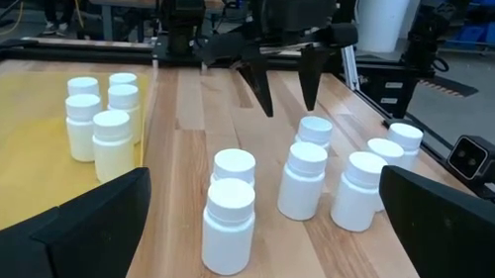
**Question:** Distance, please: fingertips to the bottle at (x=314, y=133). Round it. Tell me briefly.
**Answer:** Estimated at 25 cm.

